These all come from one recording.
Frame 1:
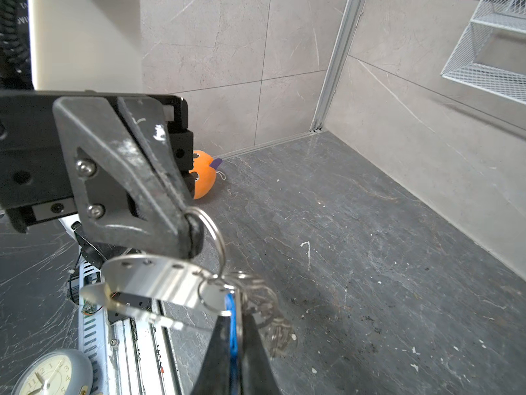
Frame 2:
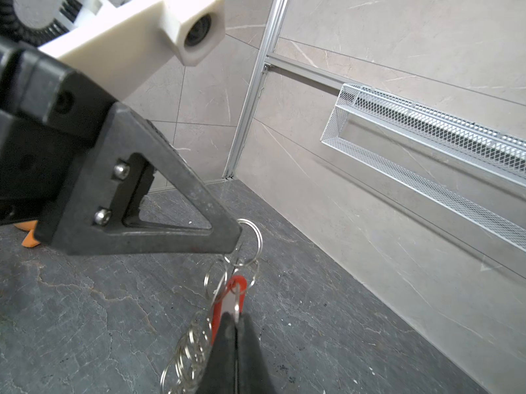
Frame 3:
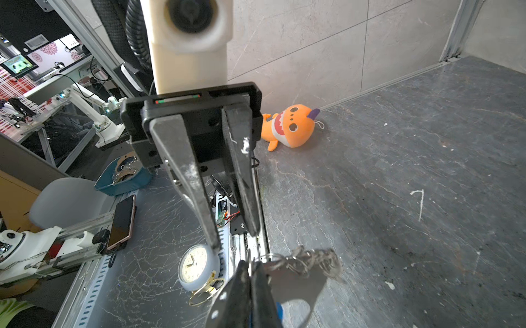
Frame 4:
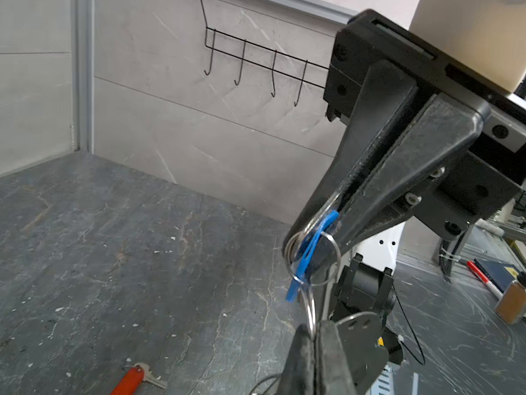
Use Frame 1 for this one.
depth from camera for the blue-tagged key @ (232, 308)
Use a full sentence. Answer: Along the camera's viewing axis, the blue-tagged key @ (232, 308) is 86 mm out.
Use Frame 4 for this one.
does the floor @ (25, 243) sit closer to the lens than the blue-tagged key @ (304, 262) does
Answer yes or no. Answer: no
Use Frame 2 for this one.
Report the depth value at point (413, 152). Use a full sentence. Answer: In camera coordinates, point (413, 152) has a depth of 581 mm.
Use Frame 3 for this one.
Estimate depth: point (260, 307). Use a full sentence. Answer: Looking through the camera, point (260, 307) is about 64 mm away.
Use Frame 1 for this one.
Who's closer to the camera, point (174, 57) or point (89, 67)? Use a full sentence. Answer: Of point (174, 57) and point (89, 67), nearest the camera position is point (89, 67).
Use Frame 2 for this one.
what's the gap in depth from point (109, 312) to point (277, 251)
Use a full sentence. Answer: Taking point (109, 312) as the reference, point (277, 251) is farther away by 293 mm.
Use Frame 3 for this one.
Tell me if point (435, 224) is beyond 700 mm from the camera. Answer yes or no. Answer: no
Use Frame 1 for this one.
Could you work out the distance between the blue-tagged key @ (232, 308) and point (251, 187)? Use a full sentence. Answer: The blue-tagged key @ (232, 308) and point (251, 187) are 543 mm apart.
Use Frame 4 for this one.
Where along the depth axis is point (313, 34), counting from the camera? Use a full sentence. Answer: Measured from the camera, point (313, 34) is 645 mm away.
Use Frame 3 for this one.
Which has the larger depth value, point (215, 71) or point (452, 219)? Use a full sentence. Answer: For point (215, 71) versus point (452, 219), the deeper object is point (452, 219).
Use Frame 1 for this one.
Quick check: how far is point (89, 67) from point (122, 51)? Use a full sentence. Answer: In the real scene, point (89, 67) and point (122, 51) are separated by 18 mm, point to point.
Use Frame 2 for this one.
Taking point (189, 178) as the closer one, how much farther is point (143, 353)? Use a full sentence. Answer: Behind point (189, 178), at a greater camera distance, sits point (143, 353), by 214 mm.
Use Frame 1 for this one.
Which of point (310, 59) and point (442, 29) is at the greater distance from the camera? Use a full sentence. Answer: Of the pair point (310, 59) and point (442, 29), the one farther out is point (310, 59).
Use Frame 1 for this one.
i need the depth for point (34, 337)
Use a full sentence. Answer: Point (34, 337) lies at roughly 322 mm from the camera.
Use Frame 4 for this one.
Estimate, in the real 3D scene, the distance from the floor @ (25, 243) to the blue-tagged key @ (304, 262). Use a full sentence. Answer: The floor @ (25, 243) and the blue-tagged key @ (304, 262) sit about 639 mm from each other.
